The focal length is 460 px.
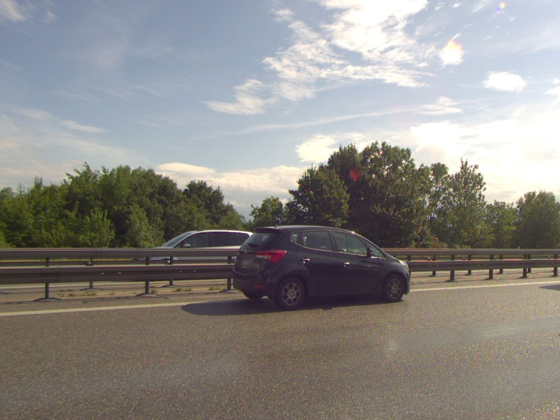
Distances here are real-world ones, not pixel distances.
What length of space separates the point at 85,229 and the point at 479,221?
170 ft

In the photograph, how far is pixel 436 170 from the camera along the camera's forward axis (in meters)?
54.7

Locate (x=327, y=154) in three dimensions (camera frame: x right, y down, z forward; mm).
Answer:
(5375, -5972, 51211)

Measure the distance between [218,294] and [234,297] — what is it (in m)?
0.69

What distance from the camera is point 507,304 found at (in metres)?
9.26

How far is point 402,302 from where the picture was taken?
9.44 m

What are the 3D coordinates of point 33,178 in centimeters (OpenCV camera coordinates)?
(-2922, -349, 5594)

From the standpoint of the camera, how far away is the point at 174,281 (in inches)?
512

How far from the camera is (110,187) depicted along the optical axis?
53.1 metres

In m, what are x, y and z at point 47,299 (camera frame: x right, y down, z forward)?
(-4.60, 1.70, 9.18)

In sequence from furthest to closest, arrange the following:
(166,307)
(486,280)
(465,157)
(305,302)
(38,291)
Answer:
(465,157) > (486,280) > (38,291) > (305,302) > (166,307)

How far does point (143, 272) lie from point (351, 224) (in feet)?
116

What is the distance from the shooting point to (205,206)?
73.8 meters

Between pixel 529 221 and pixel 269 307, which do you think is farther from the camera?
pixel 529 221

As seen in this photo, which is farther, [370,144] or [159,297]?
[370,144]

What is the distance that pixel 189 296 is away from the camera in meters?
9.87

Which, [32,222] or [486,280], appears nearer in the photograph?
[486,280]

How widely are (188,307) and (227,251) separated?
1.25m

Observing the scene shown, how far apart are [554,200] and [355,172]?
3000 cm

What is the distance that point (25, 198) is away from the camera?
177 feet

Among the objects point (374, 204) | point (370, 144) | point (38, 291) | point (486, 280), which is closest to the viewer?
point (38, 291)

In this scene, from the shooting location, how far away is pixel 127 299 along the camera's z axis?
30.3 ft

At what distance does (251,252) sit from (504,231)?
7288 centimetres
